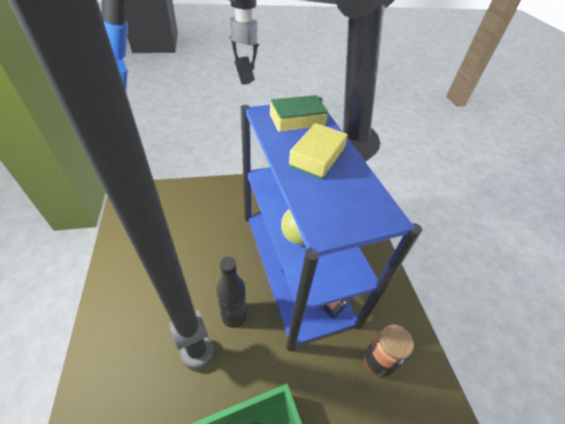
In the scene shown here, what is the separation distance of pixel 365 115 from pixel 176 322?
0.682 meters

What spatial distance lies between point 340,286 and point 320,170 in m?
0.235

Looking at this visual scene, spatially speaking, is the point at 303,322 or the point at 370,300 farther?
the point at 303,322

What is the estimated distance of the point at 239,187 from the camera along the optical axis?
106.1cm

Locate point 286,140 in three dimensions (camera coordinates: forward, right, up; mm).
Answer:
(622, 8, 138)

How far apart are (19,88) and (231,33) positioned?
82.6cm

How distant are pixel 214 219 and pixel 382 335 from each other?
56.7cm

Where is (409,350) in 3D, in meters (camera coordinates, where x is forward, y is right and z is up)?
(0.611, 0.241, -0.263)

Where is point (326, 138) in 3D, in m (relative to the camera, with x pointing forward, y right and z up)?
(0.575, 0.078, 0.132)

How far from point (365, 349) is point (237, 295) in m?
0.328

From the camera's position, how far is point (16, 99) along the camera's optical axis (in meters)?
1.181

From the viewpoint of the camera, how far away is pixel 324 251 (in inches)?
18.01

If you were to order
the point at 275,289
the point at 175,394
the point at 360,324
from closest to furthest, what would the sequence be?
the point at 175,394
the point at 360,324
the point at 275,289

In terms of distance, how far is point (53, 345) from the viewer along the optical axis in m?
1.333

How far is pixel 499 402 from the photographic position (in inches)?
51.06

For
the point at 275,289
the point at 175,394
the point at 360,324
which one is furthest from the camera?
the point at 275,289

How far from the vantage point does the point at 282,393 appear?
613mm

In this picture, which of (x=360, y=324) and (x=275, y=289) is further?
(x=275, y=289)

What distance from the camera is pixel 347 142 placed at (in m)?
0.631

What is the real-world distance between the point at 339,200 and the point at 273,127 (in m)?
0.226

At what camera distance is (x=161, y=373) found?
677 mm

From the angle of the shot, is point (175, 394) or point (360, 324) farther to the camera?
point (360, 324)

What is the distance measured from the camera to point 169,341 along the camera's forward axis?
0.721m
